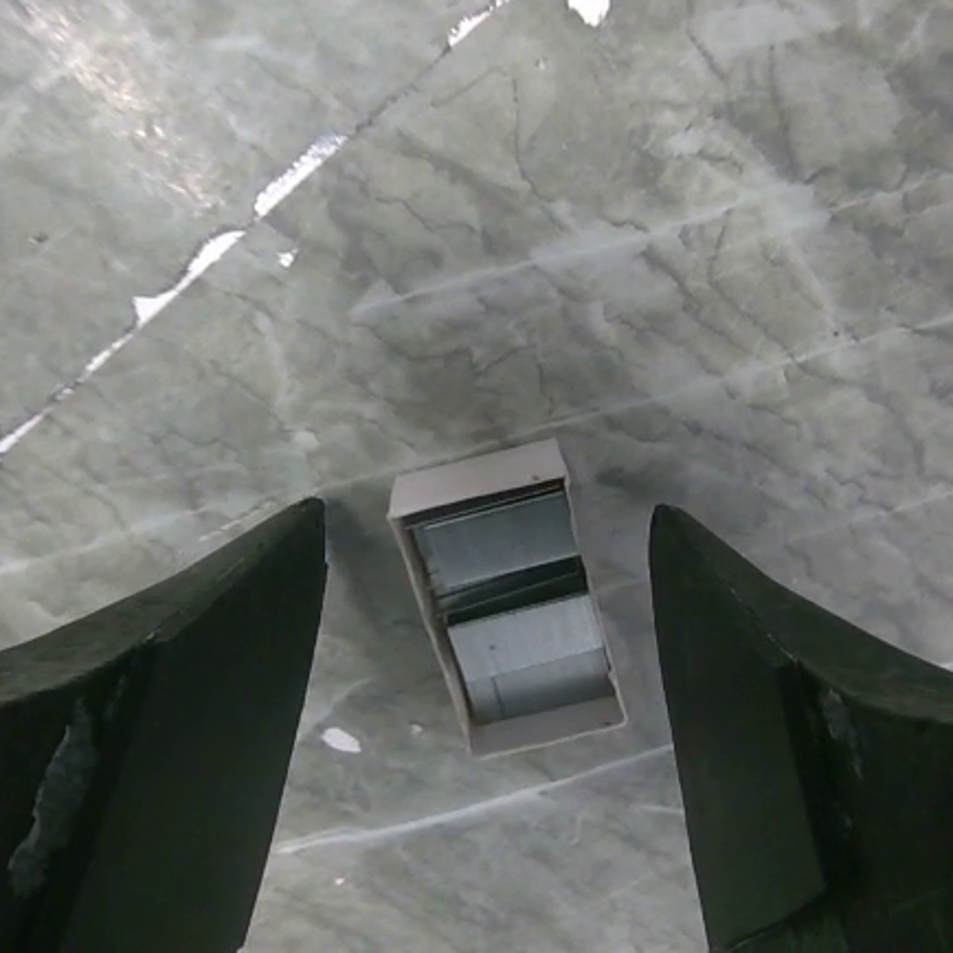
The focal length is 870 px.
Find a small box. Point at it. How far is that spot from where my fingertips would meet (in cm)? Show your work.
Where the fingertips would meet: pixel (483, 529), depth ≈ 14.9 cm
Small box: pixel (486, 530), depth ≈ 14.9 cm
Forward = object depth - fingertip depth = 14.9 - 14.9 = 0.0 cm
Right of the fingertips ≈ 0.0 cm
Down from the fingertips ≈ 0.0 cm
Distance = √(forward² + right² + down²) = √(0.0² + 0.0² + 0.0²) = 0.0 cm
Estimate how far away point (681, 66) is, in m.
0.132
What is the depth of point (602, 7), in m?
0.129
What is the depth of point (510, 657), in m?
0.157
